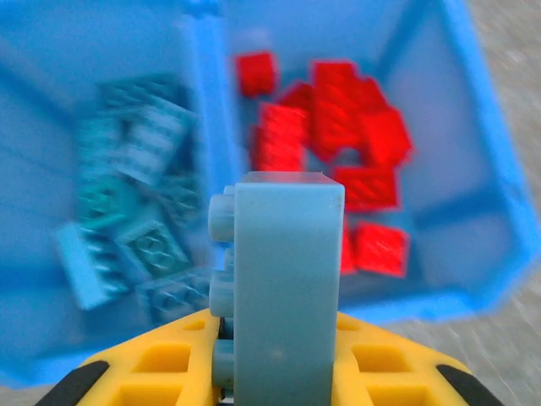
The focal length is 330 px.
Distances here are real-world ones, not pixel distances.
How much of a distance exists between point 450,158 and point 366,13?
12.4 centimetres

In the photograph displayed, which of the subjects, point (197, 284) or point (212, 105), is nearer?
point (212, 105)

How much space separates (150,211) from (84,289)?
7.1 cm

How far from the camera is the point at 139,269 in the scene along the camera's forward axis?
26.6cm

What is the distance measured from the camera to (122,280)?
0.859ft

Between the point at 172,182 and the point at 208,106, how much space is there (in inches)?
3.96

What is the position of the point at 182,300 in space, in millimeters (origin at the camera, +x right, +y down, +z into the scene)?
(-62, 71, 245)

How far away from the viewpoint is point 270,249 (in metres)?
0.06

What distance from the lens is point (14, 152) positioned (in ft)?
0.74

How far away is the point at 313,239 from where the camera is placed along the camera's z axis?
0.200ft

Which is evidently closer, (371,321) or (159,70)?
(371,321)

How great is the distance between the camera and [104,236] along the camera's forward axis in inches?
10.13

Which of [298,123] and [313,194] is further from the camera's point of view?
[298,123]

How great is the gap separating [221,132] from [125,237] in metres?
0.12

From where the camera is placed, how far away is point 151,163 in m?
0.24

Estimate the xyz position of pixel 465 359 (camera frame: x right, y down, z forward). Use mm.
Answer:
(155, 121, 256)

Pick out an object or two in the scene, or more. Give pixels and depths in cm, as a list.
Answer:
- blue bin (499, 212): 17.4 cm
- grey-blue studded brick (287, 271): 6.2 cm

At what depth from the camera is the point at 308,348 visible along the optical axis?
6.4cm
